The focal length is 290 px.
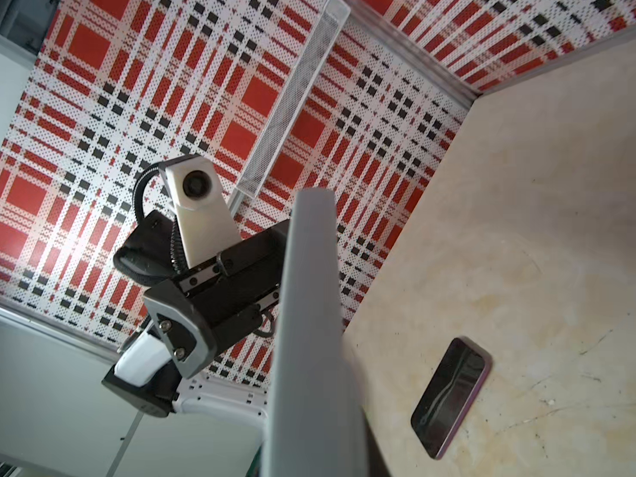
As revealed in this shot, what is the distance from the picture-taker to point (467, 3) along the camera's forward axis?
56.6cm

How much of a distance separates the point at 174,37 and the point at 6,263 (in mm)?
656

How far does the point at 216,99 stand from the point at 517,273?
711 mm

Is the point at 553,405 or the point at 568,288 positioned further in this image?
the point at 568,288

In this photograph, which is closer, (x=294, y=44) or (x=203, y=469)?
(x=294, y=44)

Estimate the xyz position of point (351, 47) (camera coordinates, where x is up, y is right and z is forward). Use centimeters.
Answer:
(45.7, 8.6, 73.8)

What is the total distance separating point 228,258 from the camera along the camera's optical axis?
0.236 m

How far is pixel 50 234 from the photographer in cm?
70.3

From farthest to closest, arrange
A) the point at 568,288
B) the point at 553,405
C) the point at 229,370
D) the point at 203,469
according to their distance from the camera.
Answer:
the point at 203,469
the point at 229,370
the point at 568,288
the point at 553,405

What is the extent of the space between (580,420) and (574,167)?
30.4 centimetres

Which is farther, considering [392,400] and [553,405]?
[392,400]

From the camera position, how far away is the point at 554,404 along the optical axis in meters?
0.302

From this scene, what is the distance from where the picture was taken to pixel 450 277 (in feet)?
1.727

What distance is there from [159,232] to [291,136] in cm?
53.1

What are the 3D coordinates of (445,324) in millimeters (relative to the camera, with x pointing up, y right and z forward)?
(-134, 212, 486)

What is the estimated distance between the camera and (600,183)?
362 mm

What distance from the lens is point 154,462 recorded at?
2.871 feet

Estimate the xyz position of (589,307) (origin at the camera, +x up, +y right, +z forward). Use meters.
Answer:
(-0.069, 0.290, 0.313)

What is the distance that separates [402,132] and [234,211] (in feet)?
1.613

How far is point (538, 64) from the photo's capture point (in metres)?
0.608

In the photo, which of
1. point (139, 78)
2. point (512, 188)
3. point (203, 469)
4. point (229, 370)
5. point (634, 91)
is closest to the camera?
point (634, 91)

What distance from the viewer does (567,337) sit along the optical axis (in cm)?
31.9

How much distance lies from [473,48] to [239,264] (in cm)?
72.1
